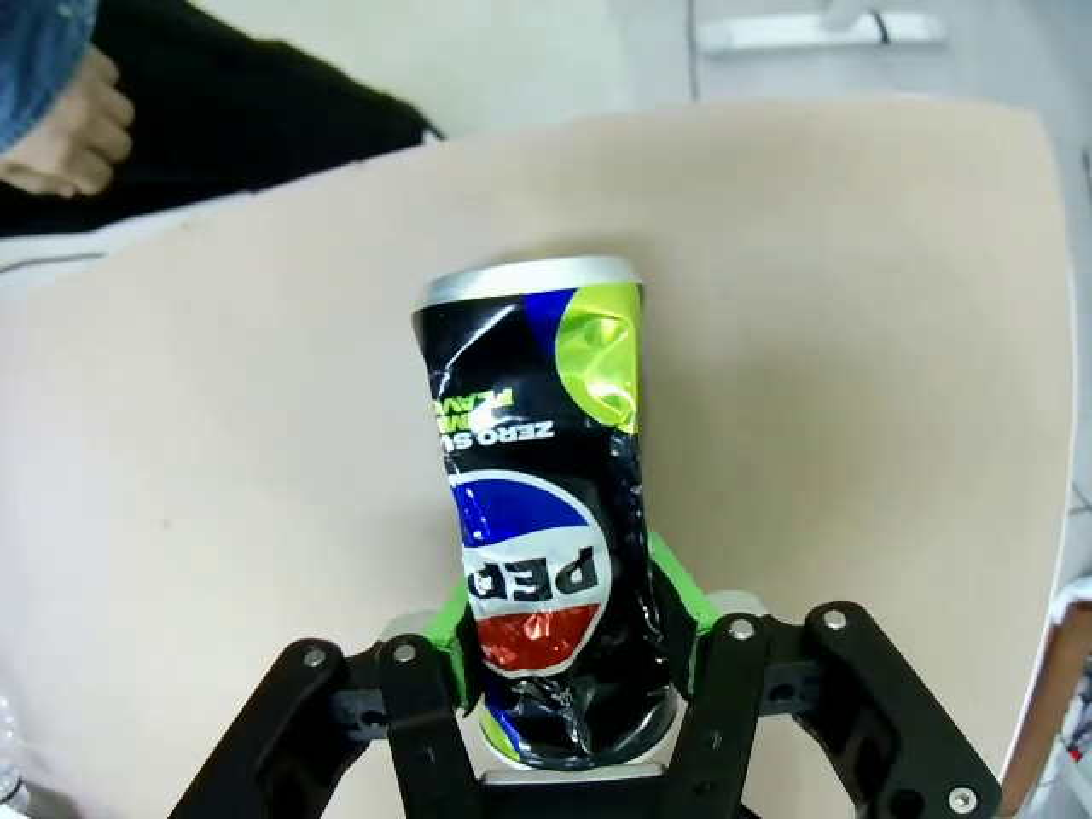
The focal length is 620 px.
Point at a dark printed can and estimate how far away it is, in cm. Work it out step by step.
Pixel: (533, 342)
Endpoints: (462, 522), (642, 507)
Apparent size = sqrt((642 - 462)^2 + (522 - 507)^2) = 181 px
Actual size: about 3.6 cm
Depth = focal length * actual size / apparent size = 620 * 3.6 / 181 = 12.3 cm
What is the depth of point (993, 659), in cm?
16.7
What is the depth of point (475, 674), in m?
0.125
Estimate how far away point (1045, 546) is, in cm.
15.6
